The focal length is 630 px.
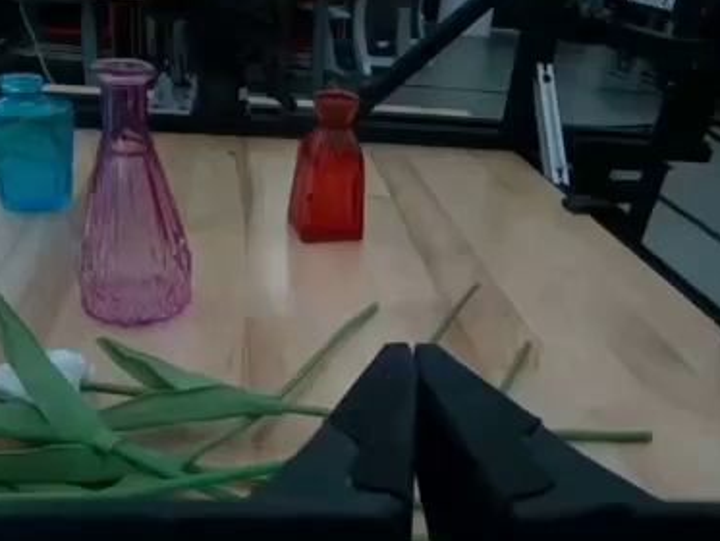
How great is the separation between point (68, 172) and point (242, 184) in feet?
0.49

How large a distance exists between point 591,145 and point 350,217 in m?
0.43

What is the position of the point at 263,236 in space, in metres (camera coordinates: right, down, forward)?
(-0.077, -0.027, 0.498)

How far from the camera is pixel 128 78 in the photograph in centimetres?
34.2

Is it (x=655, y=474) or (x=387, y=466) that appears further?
(x=655, y=474)

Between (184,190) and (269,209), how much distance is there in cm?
8.2

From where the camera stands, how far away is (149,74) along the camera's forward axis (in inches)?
13.73

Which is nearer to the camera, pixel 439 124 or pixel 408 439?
pixel 408 439

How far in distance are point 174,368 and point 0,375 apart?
0.08 m

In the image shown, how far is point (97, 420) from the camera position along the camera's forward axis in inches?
10.83

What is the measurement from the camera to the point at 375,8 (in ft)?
9.95

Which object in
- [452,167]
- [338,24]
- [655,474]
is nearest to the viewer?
[655,474]

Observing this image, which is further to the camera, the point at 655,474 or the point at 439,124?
the point at 439,124

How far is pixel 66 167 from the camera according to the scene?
496 mm

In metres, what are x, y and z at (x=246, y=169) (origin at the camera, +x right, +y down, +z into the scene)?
(-0.114, -0.101, 0.625)

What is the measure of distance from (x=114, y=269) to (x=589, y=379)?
0.970 ft

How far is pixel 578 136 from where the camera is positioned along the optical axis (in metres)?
0.80

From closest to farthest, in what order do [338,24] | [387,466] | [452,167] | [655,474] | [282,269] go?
1. [387,466]
2. [655,474]
3. [282,269]
4. [452,167]
5. [338,24]

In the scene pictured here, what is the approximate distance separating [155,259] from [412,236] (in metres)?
0.22

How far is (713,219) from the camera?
3.11 meters

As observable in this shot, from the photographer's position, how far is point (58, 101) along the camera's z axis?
18.91 inches

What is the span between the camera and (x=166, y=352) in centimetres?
35.6

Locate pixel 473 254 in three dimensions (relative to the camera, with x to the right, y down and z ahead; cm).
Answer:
(9.3, -1.3, 51.0)
